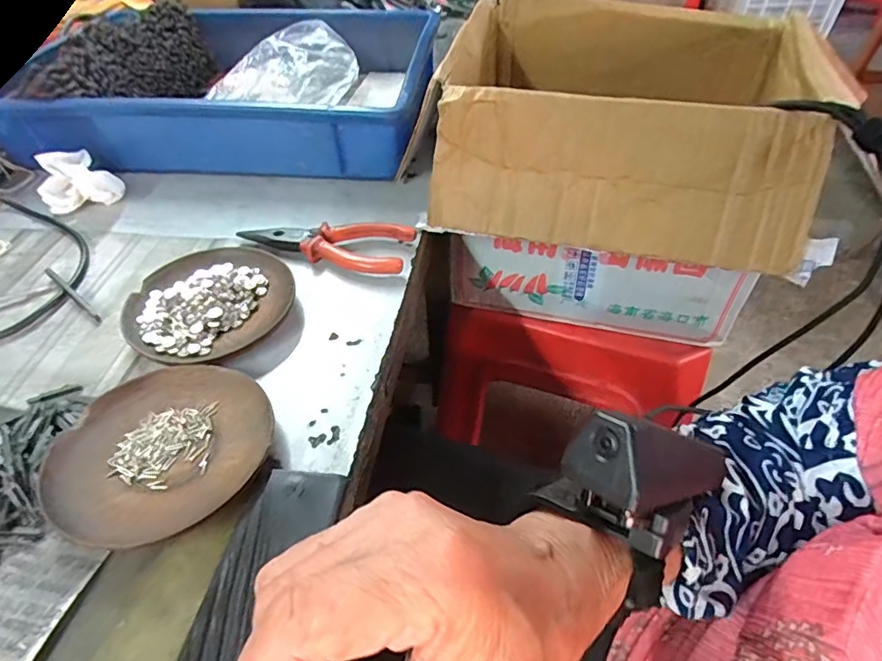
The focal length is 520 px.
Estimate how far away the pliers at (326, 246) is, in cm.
42.7
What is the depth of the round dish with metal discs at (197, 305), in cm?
37.7
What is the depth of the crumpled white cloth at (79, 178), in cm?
47.6
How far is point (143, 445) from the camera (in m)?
0.280
